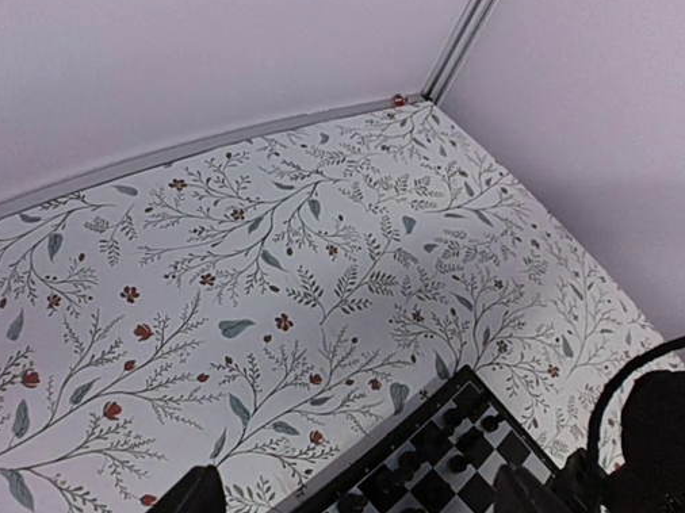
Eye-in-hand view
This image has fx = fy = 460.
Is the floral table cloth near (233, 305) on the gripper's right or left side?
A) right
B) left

B

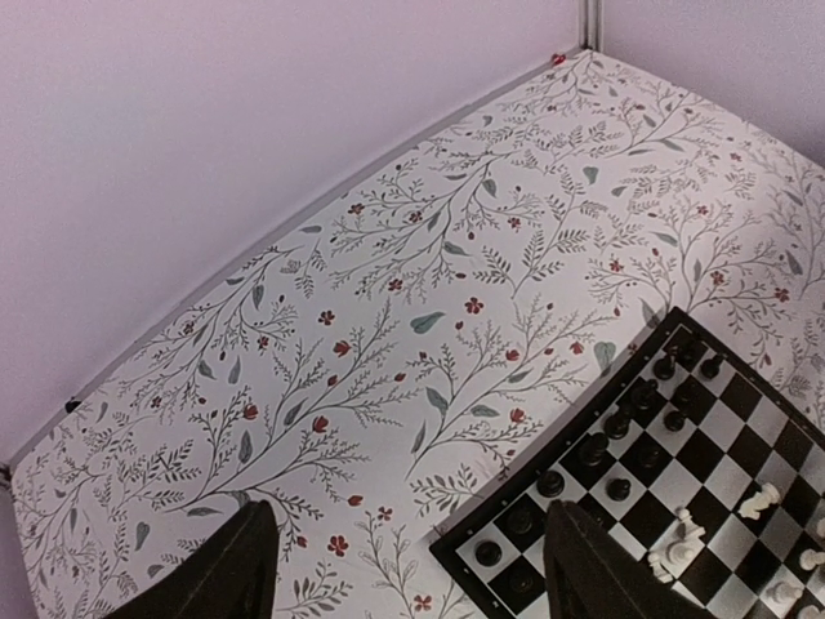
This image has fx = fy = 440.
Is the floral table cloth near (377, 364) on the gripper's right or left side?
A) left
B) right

A

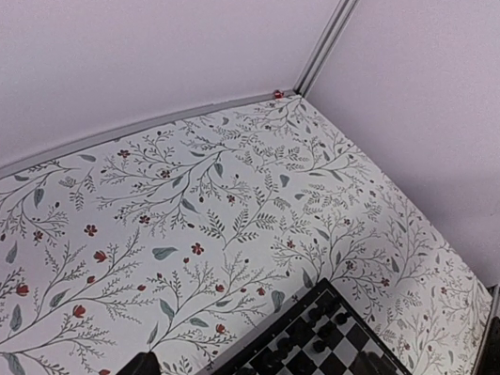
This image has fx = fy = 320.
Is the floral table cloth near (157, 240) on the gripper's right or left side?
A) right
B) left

B

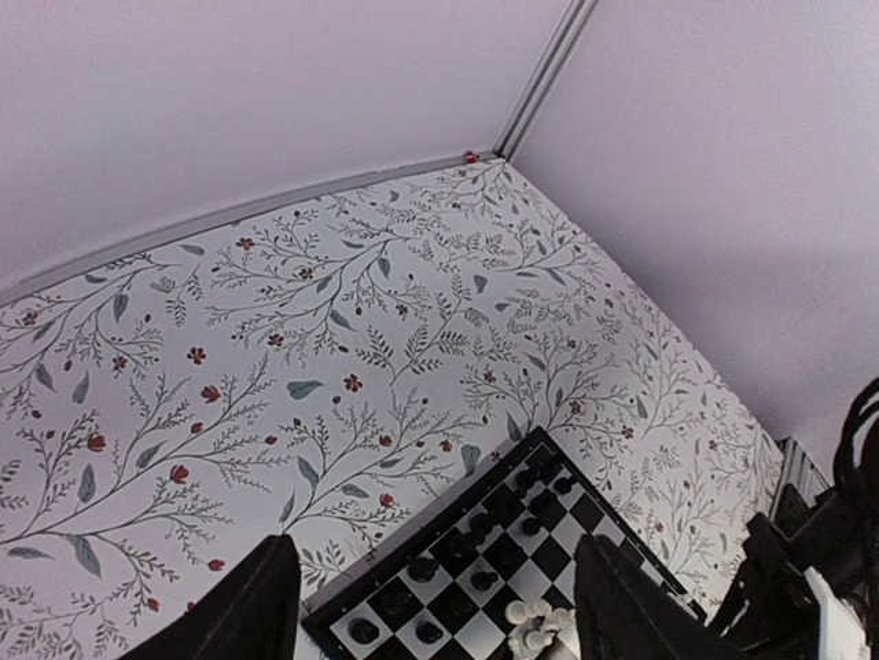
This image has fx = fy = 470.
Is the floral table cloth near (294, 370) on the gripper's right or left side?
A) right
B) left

B

